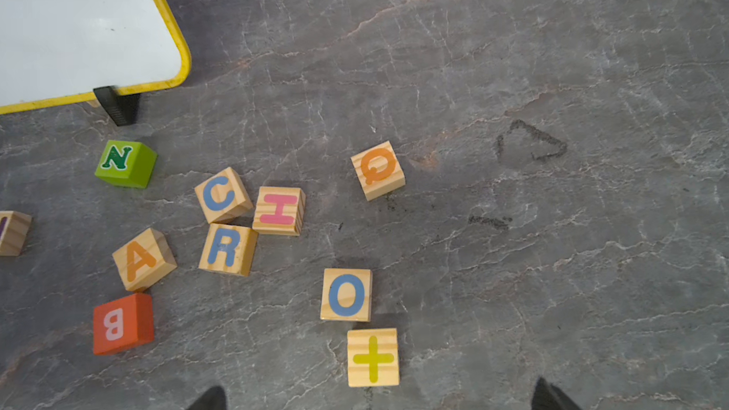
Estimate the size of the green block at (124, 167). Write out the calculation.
True size ≈ 3.2 cm
Opposite edges: (118, 185), (134, 142)
Size in pixels = √((134 - 118)² + (185 - 142)²) = 46 px
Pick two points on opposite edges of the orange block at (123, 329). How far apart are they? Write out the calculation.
True size ≈ 3.1 cm
Opposite edges: (115, 300), (129, 348)
Size in pixels = √((129 - 115)² + (348 - 300)²) = 50 px
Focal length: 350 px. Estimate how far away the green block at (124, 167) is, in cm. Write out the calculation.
Depth = focal length · true size / size in pixels = 350 · 3.2 / 46 = 24.3 cm
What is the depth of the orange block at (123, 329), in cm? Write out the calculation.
Depth = focal length · true size / size in pixels = 350 · 3.1 / 50 = 21.7 cm
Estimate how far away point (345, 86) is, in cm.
28.8
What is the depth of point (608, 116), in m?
0.258
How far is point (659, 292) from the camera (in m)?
0.217
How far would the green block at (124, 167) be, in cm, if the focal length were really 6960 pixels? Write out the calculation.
Depth = focal length · true size / size in pixels = 6960 · 3.2 / 46 = 484.2 cm
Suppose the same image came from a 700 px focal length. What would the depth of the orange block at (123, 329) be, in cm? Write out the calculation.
Depth = focal length · true size / size in pixels = 700 · 3.1 / 50 = 43.4 cm
